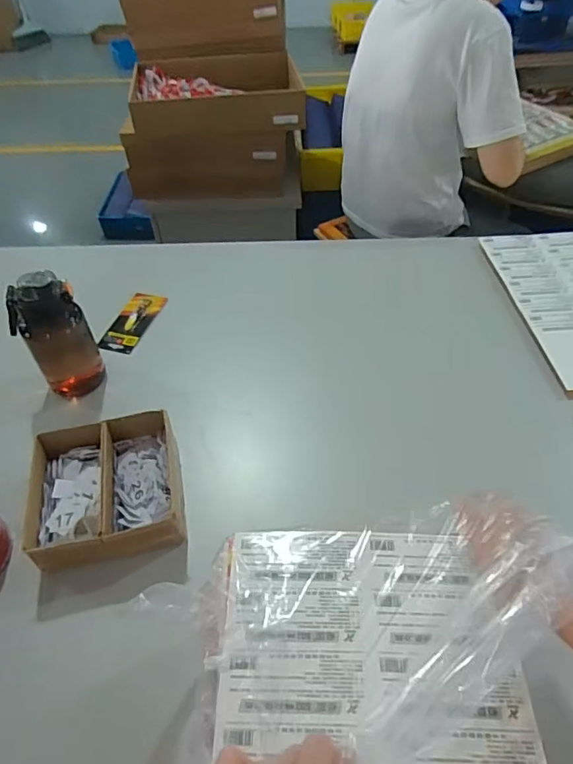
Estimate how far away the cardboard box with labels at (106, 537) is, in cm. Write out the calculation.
Opposite edges: (25, 506), (181, 475)
True span ≈ 21.1 cm
Apparent span = √((181 − 25)² + (506 − 475)²) = 159 px
Focal length ≈ 510 px
Depth = focal length × true span / apparent span = 510 × 21.1 / 159 = 67.7 cm
